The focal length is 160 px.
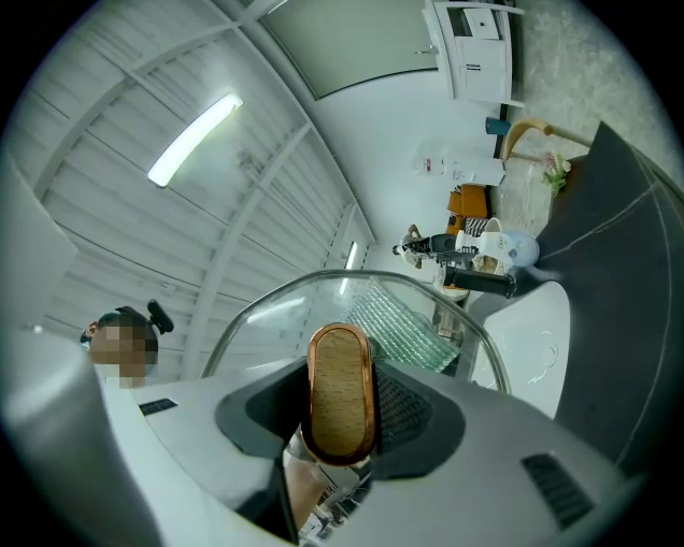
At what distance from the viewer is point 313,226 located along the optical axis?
9.118 ft

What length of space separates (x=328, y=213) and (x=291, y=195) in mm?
966

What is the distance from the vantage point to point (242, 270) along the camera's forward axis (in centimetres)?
178.9

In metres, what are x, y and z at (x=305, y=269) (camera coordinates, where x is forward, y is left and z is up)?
(2.778, 0.628, 0.075)

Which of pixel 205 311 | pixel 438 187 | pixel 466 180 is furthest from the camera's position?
pixel 438 187

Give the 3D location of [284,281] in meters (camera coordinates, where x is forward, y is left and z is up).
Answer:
(2.397, 0.881, -0.113)

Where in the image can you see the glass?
(267, 316)

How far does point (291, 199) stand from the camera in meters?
2.28

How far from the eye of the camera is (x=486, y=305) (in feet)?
1.47

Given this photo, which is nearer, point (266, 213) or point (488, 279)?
point (488, 279)

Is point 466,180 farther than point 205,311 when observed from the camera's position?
Yes

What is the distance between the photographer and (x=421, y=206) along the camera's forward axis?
312.1cm

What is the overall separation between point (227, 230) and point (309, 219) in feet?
4.57

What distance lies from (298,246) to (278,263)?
477 mm

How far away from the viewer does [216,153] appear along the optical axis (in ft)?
4.07

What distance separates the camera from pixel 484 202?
196.4cm

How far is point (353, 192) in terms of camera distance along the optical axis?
11.381 ft

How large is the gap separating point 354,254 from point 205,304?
9.067 ft
